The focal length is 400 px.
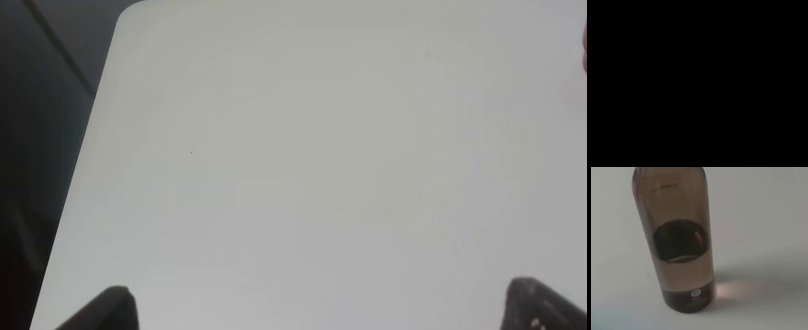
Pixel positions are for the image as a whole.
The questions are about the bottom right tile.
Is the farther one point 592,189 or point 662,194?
point 592,189

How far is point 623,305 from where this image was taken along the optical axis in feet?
1.52

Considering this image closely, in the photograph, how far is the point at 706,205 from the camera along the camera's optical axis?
0.36 meters

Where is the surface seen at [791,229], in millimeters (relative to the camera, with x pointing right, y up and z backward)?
(122, 25, -528)

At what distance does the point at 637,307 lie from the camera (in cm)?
46.0

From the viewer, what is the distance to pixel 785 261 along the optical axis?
492 mm

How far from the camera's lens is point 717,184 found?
0.60m

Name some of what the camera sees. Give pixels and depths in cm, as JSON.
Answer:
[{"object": "bottle", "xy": [673, 217], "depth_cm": 34.3}]

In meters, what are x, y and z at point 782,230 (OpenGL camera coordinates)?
(0.111, 0.024, -0.528)

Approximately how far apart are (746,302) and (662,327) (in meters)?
0.10

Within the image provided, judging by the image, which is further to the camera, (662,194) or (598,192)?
(598,192)

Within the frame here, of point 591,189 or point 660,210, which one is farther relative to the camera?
point 591,189

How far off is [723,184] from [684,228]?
257 mm

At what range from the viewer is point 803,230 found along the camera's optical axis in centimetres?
52.6

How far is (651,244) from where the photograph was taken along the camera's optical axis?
0.38 m

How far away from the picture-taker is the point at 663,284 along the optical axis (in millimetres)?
426

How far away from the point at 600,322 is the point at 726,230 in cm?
19.8

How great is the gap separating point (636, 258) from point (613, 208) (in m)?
0.10
